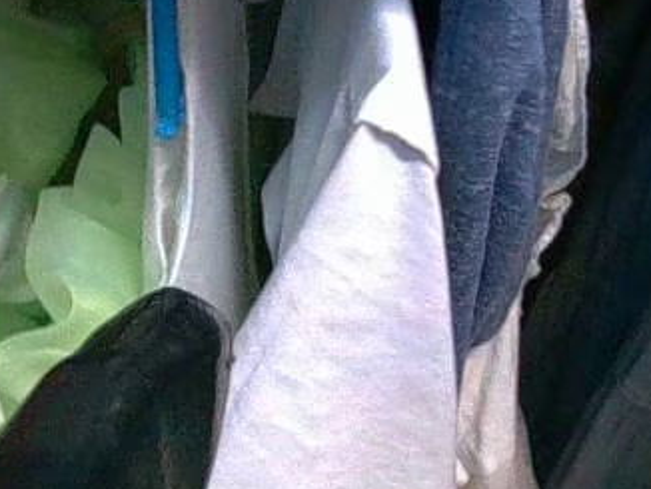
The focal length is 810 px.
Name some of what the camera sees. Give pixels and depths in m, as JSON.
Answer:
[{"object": "white shirt", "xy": [348, 430], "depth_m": 0.229}]

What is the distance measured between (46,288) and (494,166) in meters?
0.175

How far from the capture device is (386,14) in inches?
8.67

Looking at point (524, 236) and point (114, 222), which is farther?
point (114, 222)

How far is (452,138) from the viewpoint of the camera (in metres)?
0.229

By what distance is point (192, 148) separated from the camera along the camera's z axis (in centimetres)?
27.6

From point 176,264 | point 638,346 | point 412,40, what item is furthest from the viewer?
point 638,346

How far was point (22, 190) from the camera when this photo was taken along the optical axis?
1.354 feet

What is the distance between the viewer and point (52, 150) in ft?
1.347

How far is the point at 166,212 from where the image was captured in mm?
300

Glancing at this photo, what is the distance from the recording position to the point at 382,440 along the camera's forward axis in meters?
0.232

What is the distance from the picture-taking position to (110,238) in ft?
1.055

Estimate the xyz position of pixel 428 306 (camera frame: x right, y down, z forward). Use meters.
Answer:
(0.028, 0.017, 0.220)

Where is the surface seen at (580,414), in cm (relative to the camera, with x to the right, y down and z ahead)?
(14.7, 9.8, 45.1)

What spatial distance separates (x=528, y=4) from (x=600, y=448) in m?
0.302

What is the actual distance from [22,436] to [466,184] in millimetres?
178

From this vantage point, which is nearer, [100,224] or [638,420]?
[100,224]

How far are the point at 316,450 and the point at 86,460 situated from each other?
0.557 ft
